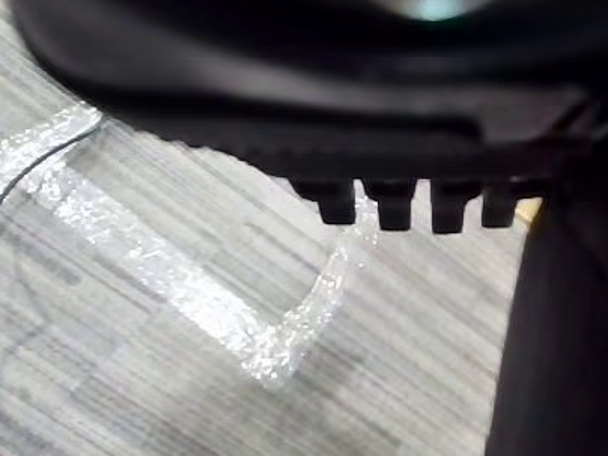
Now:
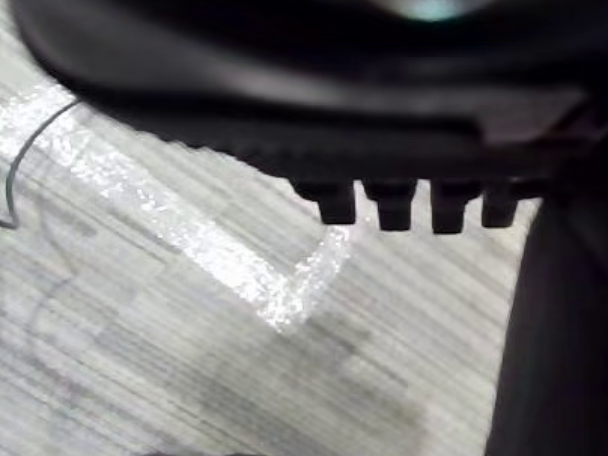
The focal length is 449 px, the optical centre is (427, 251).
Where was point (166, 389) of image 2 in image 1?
[143, 449]
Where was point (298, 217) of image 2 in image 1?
[289, 262]
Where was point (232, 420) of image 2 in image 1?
out of view
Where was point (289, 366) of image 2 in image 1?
[274, 423]
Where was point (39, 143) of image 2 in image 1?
[27, 187]
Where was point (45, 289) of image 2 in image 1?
[22, 340]
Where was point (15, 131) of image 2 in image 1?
[4, 175]
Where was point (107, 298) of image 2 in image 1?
[86, 350]
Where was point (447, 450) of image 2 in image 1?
out of view
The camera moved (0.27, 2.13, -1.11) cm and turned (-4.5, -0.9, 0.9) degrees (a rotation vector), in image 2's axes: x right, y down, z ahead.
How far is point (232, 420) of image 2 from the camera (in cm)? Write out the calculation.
Match in image 1: out of view, so can't triangulate
Depth ~ 54.9 cm
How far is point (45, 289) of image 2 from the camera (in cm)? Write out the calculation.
Match in image 1: (22, 340)
Lens distortion: small
Corrected for the turn = (22, 340) rotated by (4.5, 0.9, -0.9) degrees = (41, 309)
Parallax in y = 309 - 289 = 20 px
Pixels from centre = 309 - 251 = 58 px
Depth = (focal length * move down - pixels from centre * move ahead) / parallax = (449 * 2.13 - 58 * (-1.11)) / 20 = (956.37 - (-64.38)) / 20 = 1020.75 / 20 = 51.0 cm
